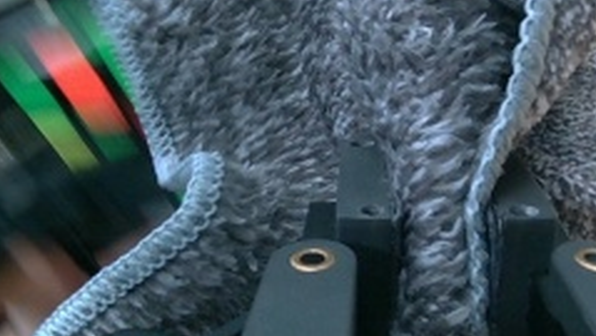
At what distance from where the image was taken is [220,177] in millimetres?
112

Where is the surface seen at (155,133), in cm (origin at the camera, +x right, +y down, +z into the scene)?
(-3.2, -0.8, 12.9)

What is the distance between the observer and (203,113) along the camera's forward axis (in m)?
0.126

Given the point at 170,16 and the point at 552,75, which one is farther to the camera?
the point at 170,16

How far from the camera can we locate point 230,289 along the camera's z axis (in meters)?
0.099

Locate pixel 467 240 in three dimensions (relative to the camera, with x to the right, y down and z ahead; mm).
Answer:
(25, 11, 79)

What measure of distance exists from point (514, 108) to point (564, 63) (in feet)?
0.044

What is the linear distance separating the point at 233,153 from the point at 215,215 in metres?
0.026

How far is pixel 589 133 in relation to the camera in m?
0.110

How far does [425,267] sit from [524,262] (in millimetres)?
15

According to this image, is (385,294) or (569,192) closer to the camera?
(385,294)

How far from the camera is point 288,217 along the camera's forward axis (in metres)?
0.108

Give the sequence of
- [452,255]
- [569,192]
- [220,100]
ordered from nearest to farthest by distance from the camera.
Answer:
1. [452,255]
2. [569,192]
3. [220,100]

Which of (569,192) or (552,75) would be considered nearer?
(552,75)

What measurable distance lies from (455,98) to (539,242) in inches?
1.02

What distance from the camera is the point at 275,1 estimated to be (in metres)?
0.119

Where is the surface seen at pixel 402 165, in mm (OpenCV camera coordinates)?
(17, 0, 86)

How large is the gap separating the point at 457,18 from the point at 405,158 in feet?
0.080

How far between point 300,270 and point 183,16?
0.234 ft

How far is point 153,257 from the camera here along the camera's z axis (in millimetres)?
98

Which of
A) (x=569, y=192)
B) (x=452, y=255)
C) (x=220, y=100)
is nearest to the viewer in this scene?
(x=452, y=255)

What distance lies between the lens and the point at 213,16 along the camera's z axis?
0.121m

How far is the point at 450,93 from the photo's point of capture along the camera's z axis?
0.275 ft
